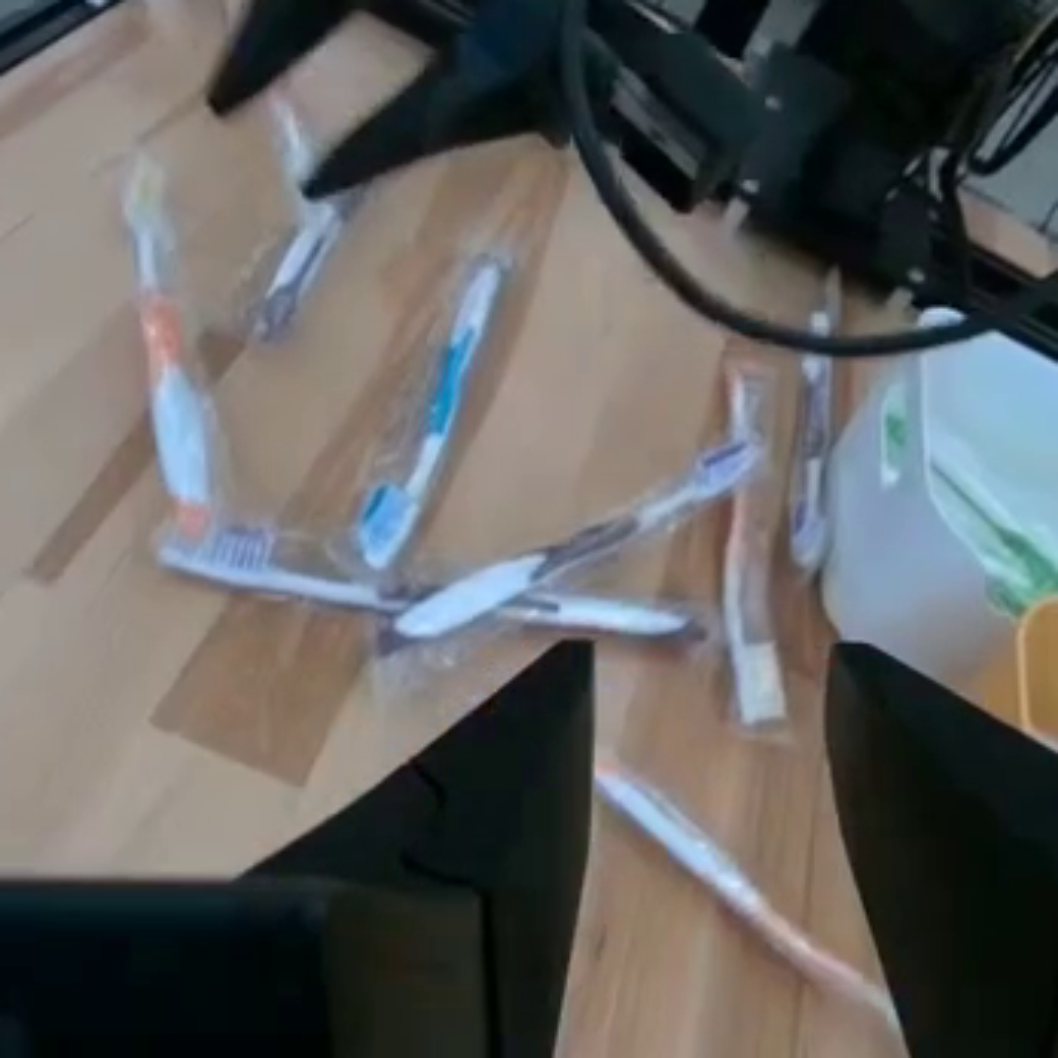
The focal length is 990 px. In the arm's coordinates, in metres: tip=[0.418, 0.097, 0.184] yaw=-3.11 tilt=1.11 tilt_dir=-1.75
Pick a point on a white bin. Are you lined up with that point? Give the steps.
White bin: pixel (989, 428)
Spot straight below the gripper: (353, 1055)
Gap right in the image ≈ 0.237 m
Gap up in the image ≈ 0.271 m
Image right, in the arm's axes = (cos(yaw), sin(yaw)) = (cos(-3.11), sin(-3.11)) = (-1.000, -0.032)
Image up, in the arm's axes = (-sin(yaw), cos(yaw)) = (0.032, -1.000)
Move = gap right * image right + gap up * image up = 0.237 * (-1.000, -0.032) + 0.271 * (0.032, -1.000) = (-0.228, -0.279) m
Target = tip + move = (0.418, 0.097) + (-0.228, -0.279) = (0.190, -0.182) m
Distance to move = sqrt((-0.228)^2 + (-0.279)^2) = 0.360 m
Lined up (within 0.02 m)? 0.360 >= 0.02, so no
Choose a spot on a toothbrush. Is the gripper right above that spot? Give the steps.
Toothbrush: pixel (391, 510)
Spot straight below the gripper: (353, 1055)
Gap right in the image ≈ -0.018 m (as if seen from straight overhead; perspective puts the point's pixel right of the landing spot)
Gap up in the image ≈ 0.164 m
Image right, in the arm's axes = (cos(yaw), sin(yaw)) = (cos(-3.11), sin(-3.11)) = (-1.000, -0.032)
Image up, in the arm's axes = (-sin(yaw), cos(yaw)) = (0.032, -1.000)
Move = gap right * image right + gap up * image up = -0.018 * (-1.000, -0.032) + 0.164 * (0.032, -1.000) = (0.023, -0.163) m
Target = tip + move = (0.418, 0.097) + (0.023, -0.163) = (0.441, -0.066) m
Distance to move = sqrt(0.023^2 + (-0.163)^2) = 0.165 m
Lined up (within 0.02 m)? 0.165 >= 0.02, so no
